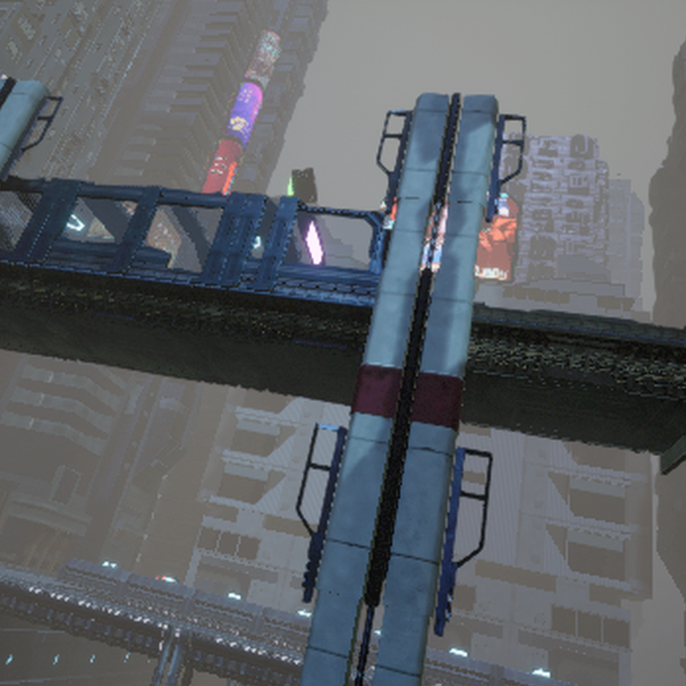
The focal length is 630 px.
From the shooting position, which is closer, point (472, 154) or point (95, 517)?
point (472, 154)

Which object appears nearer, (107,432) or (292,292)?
(292,292)

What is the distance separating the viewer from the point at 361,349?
15.5 metres

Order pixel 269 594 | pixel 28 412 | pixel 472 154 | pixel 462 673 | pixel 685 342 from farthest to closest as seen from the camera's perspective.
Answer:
pixel 269 594, pixel 28 412, pixel 462 673, pixel 472 154, pixel 685 342

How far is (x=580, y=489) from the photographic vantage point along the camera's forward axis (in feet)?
252

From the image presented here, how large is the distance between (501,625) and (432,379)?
221 feet

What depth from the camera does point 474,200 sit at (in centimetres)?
1503

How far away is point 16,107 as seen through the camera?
1879 centimetres

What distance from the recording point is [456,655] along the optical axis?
159ft

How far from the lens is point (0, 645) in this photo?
42.2 m

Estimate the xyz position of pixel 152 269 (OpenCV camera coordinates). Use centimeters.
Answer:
(-525, -207, 1703)

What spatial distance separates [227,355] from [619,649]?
224 ft

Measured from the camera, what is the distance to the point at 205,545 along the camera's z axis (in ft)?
261

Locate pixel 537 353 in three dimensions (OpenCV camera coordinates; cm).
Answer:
(440, 19, 1463)

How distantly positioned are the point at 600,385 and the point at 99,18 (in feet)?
229

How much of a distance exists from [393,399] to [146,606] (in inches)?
1848

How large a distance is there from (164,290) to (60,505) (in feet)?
198

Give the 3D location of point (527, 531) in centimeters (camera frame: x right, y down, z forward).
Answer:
(2099, 2130, 7519)

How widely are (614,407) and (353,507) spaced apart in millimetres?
7140

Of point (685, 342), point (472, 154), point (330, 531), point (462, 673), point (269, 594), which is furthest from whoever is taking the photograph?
point (269, 594)

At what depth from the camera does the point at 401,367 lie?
13.5m

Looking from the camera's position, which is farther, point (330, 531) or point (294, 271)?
point (294, 271)

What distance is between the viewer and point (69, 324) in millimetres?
18281
